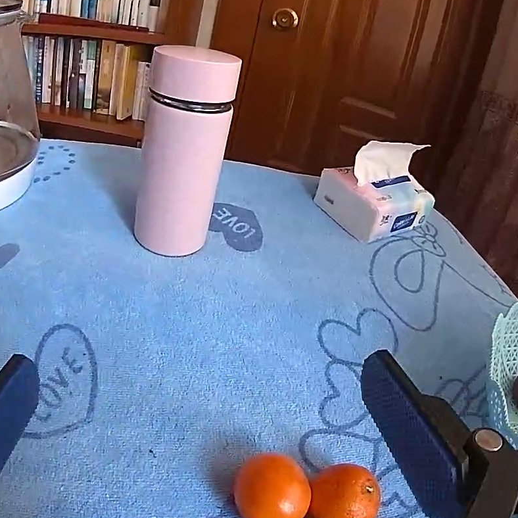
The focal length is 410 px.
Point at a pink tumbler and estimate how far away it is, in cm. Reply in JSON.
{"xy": [190, 81], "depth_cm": 25.7}
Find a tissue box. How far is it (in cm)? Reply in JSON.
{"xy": [380, 208], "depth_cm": 38.7}
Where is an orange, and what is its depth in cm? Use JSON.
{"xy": [271, 487], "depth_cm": 15.7}
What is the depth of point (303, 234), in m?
0.400
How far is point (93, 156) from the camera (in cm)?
45.1
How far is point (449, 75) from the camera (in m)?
0.988
